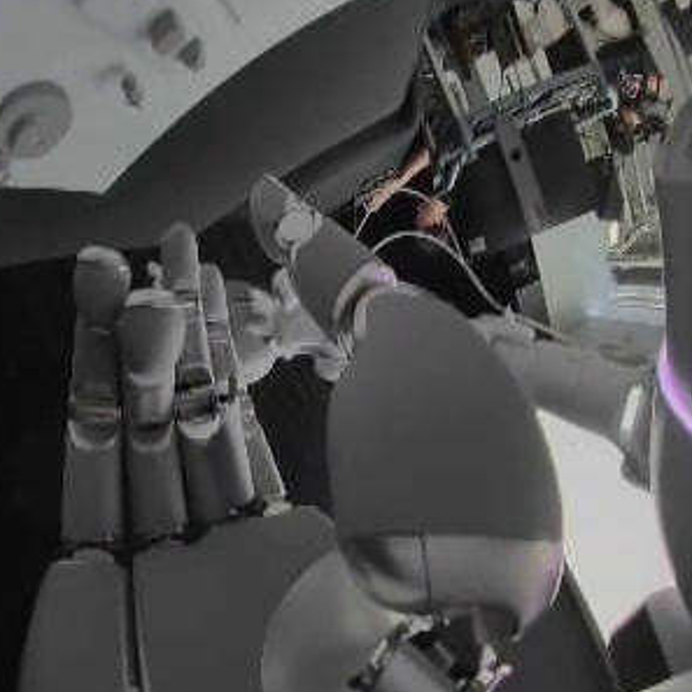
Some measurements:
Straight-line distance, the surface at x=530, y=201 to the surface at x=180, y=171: 1.147 m.
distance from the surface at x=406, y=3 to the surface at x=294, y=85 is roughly 0.158 m
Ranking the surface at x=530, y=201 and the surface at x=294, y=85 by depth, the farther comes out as the surface at x=530, y=201.
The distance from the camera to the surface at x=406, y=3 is 0.267 m.
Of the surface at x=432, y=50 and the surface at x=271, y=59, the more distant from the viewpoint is the surface at x=432, y=50.
